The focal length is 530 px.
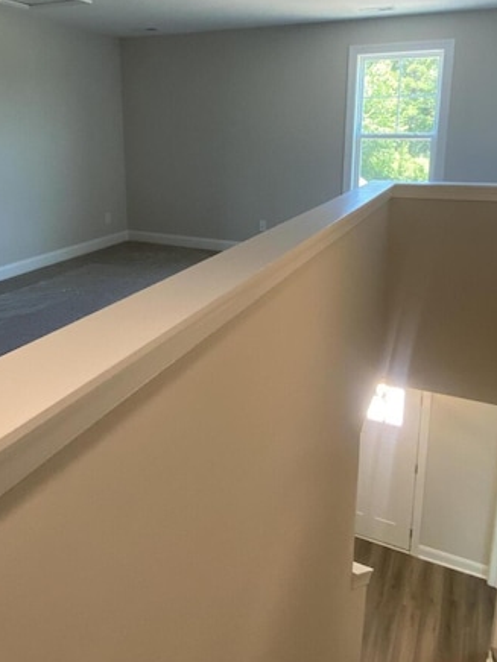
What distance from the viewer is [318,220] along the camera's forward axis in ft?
6.77

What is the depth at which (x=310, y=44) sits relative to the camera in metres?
5.03

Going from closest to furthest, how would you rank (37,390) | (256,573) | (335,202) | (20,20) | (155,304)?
(37,390) → (155,304) → (256,573) → (335,202) → (20,20)

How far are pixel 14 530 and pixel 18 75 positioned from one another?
5081mm

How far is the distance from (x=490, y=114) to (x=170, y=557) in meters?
4.74

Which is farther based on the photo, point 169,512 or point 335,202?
point 335,202

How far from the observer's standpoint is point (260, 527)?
193cm

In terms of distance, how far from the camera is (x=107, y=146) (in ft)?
19.7

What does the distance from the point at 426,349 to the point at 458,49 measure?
2.91 meters

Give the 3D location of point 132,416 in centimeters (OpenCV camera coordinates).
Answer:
(-22, 15, 107)

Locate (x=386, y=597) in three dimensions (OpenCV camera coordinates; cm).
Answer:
(125, 233, 545)

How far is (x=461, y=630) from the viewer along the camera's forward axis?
5.10 meters

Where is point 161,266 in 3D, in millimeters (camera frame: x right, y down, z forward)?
(-918, -729, 5570)

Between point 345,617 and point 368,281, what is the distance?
192 cm

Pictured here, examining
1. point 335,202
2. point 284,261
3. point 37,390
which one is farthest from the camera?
point 335,202

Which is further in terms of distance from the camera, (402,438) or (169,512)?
(402,438)

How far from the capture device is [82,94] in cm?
548

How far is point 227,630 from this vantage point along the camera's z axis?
1.80 metres

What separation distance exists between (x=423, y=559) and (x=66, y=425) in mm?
5769

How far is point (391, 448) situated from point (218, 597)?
454cm

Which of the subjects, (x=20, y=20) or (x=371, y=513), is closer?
(x=20, y=20)

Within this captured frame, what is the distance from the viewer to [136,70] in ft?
19.2

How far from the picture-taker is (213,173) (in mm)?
5955
